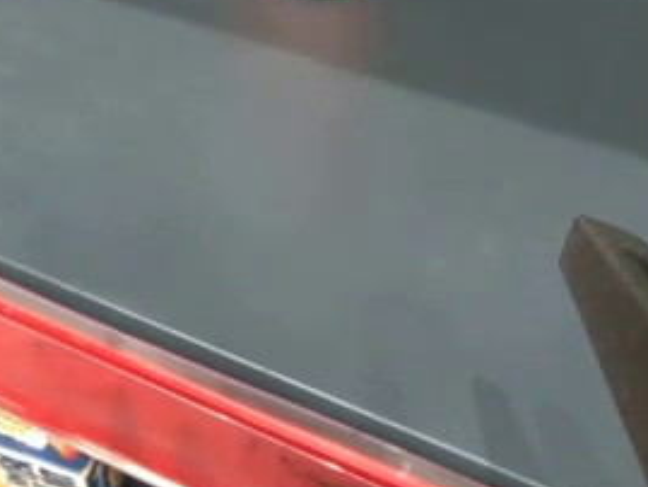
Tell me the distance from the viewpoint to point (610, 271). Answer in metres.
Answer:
0.114 metres
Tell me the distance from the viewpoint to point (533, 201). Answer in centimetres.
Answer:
26.7 centimetres
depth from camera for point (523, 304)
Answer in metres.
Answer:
0.240 metres
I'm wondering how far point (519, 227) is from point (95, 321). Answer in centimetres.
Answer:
13.5 centimetres
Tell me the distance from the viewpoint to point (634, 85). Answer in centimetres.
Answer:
31.2 centimetres
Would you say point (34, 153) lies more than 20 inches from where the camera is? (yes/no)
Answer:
no
